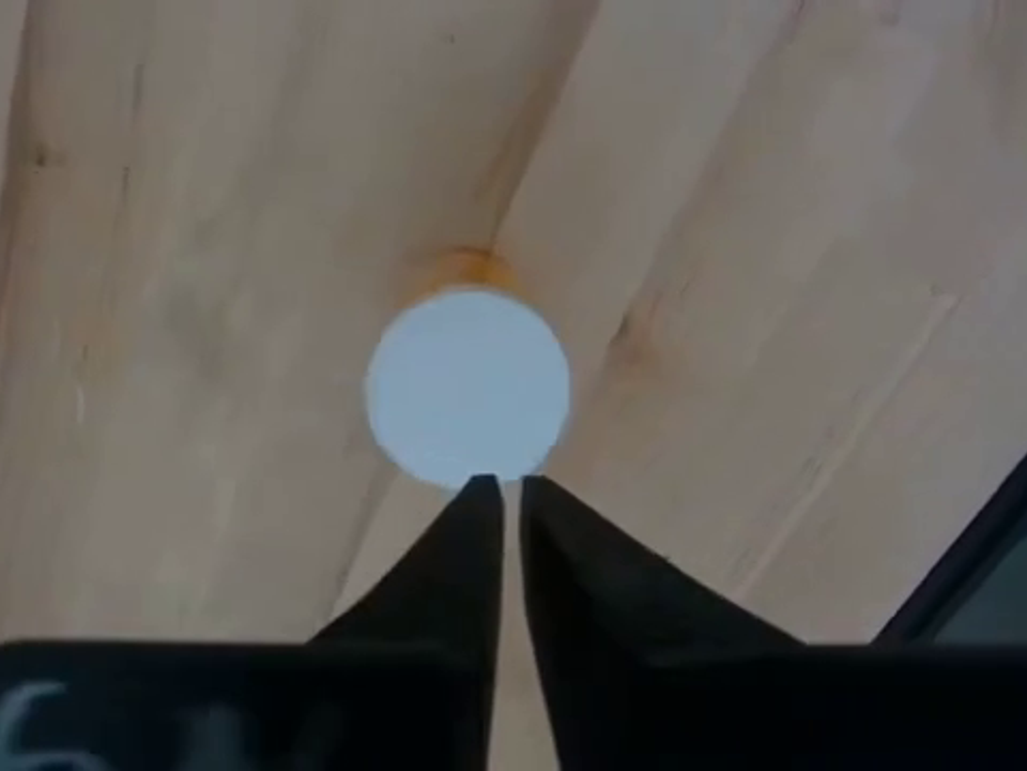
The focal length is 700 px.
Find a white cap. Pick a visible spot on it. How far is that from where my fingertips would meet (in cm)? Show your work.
Where the fingertips would meet: at (518, 513), depth ≈ 11.0 cm
White cap: at (467, 395), depth ≈ 14.6 cm
Ahead = object depth - fingertip depth = 14.6 - 11.0 = 3.6 cm
Right of the fingertips ≈ -0.7 cm
Down from the fingertips ≈ -1.8 cm
Distance = √(ahead² + right² + down²) = √(3.6² + (-0.7)² + (-1.8)²) = 4.1 cm
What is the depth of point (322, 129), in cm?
19.0
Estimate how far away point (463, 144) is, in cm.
19.1
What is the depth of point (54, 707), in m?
0.033
